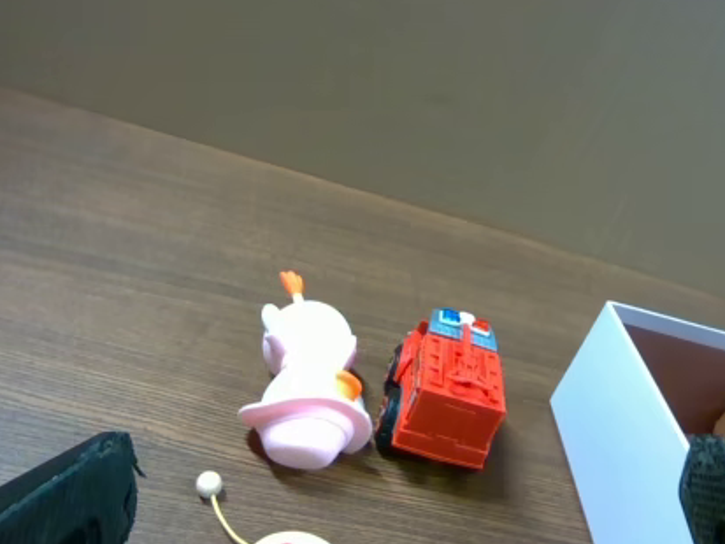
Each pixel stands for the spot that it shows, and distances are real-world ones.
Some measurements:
**Report the point-to-point distance between the spot at pixel (708, 271) and the spot at pixel (336, 446). Roughly is fine. Reply in plain English.**
Measured point to point, the spot at pixel (708, 271) and the spot at pixel (336, 446) are 54 cm apart.

**Camera distance of the spot at pixel (418, 72)? Roughly is fine. Reply in plain English.**
The picture puts the spot at pixel (418, 72) at a depth of 55 cm.

**What is the Euclidean distance between the spot at pixel (418, 72) and the spot at pixel (522, 439)? Roughly is fine. Reply in plain English.**
distance from the spot at pixel (418, 72) to the spot at pixel (522, 439) is roughly 36 cm

**Please tell me the depth of the spot at pixel (353, 225) as seen from the camera. Roughly is fine. Reply in plain English.**
The range from the camera to the spot at pixel (353, 225) is 55 cm.

**Assess if the spot at pixel (708, 271) is at a larger distance from the camera than the spot at pixel (292, 448). (Y/N)**
Y

